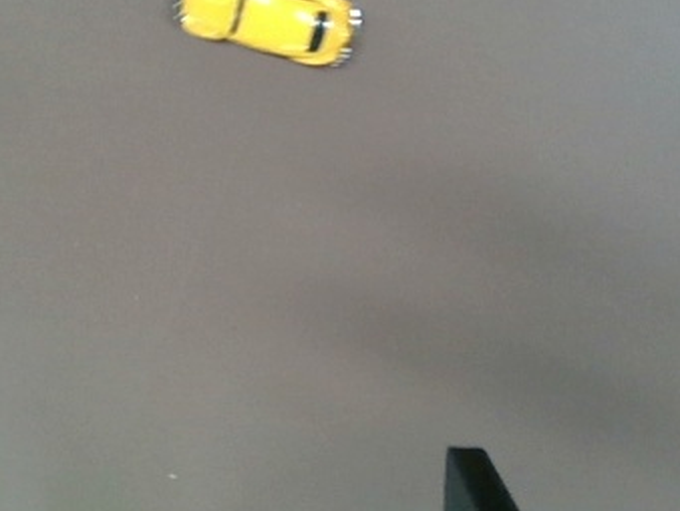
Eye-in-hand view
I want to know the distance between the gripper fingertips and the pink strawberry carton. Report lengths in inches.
No pink strawberry carton visible
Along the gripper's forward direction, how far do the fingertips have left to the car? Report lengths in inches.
12.4
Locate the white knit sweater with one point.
Not visible
